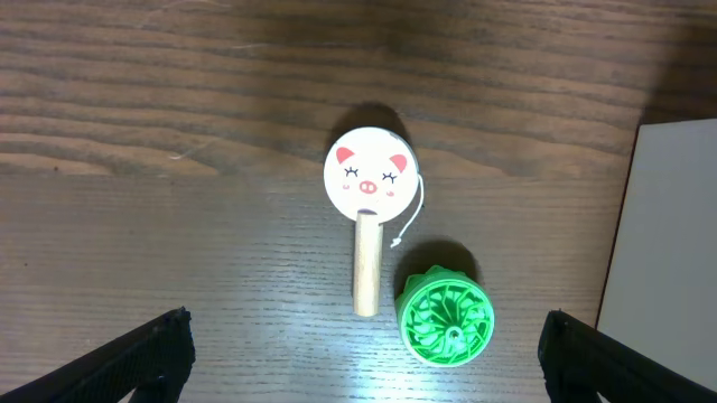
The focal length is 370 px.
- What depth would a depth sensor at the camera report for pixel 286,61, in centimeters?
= 19.7
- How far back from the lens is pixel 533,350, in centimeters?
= 22.3
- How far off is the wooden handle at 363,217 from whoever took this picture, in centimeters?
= 19.1
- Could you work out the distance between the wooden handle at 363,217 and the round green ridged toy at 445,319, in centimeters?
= 6.9
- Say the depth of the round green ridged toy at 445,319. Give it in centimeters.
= 19.1
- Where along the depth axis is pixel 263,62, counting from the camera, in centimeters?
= 19.7
